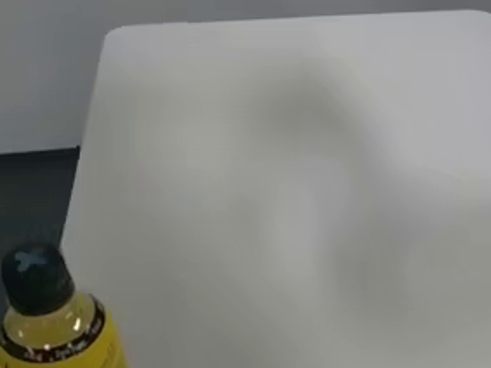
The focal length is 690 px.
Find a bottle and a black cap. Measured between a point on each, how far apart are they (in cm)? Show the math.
Bottle: pixel (63, 367), depth ≈ 33.8 cm
Black cap: pixel (32, 276), depth ≈ 31.8 cm
Difference across the image ≈ 4.5 cm
Depth difference = 33.8 - 31.8 = 2.0 cm
Total distance = √(difference across the image² + depth difference²) = √(4.5² + 2.0²) = 4.9 cm
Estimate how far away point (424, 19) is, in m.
1.035
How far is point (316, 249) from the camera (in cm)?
64.7
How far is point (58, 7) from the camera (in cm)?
178.6
